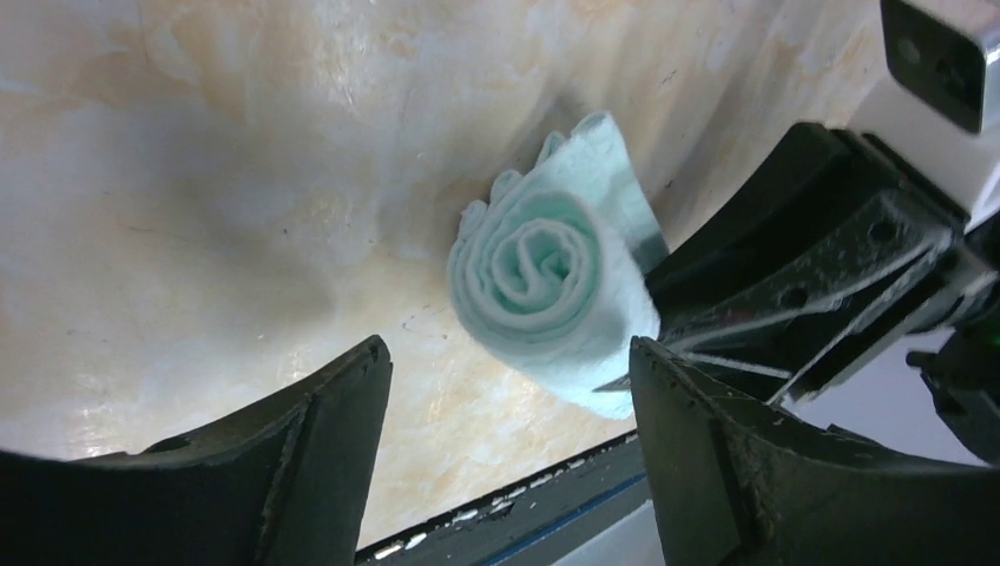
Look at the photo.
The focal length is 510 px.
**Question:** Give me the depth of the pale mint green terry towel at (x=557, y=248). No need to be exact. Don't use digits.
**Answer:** Six inches

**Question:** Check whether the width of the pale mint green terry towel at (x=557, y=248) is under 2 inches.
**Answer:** No

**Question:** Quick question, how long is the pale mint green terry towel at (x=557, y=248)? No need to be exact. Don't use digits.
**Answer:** Four inches

